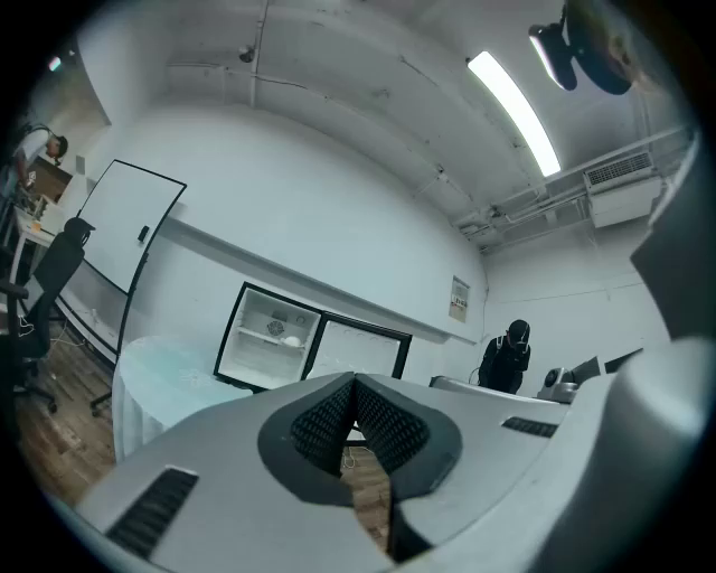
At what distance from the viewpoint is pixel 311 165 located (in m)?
1.417

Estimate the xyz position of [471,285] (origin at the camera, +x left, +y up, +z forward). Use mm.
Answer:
(-1637, 11, 2190)

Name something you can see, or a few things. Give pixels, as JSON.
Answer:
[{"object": "fridge", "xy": [271, 332]}]

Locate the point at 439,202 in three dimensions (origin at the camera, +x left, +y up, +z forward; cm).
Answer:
(-108.5, 114.6, 201.8)

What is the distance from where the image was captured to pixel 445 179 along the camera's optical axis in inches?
60.55

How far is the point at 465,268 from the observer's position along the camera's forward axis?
86.20 inches

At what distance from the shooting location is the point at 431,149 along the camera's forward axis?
4.766ft

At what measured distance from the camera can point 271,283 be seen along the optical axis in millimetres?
1271

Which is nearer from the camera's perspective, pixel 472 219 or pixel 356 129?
pixel 356 129

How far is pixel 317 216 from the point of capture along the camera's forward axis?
1376mm

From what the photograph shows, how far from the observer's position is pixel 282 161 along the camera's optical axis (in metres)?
1.297

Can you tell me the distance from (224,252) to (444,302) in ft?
7.524

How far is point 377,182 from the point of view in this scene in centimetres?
172.1

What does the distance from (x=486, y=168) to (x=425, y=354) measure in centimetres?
219.1

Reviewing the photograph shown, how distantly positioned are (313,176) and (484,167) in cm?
182.8

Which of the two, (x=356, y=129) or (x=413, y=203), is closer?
(x=356, y=129)

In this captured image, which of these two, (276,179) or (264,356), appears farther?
(276,179)

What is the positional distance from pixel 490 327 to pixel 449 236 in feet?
4.799
